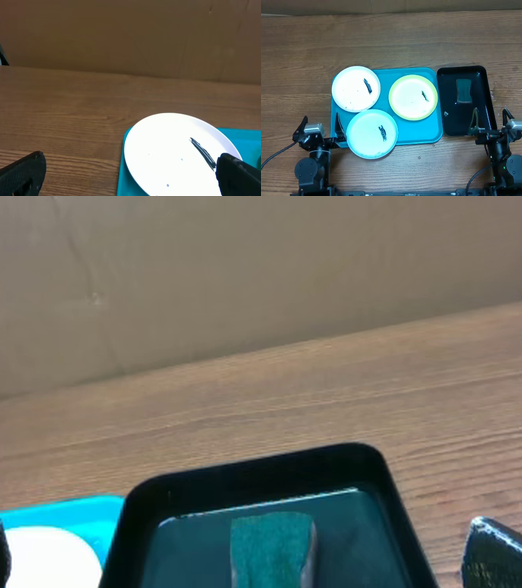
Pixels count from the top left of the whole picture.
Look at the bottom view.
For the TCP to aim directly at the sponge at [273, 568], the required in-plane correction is two centimetres right and fifteen centimetres down.
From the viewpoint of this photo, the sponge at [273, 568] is twenty-eight centimetres away.
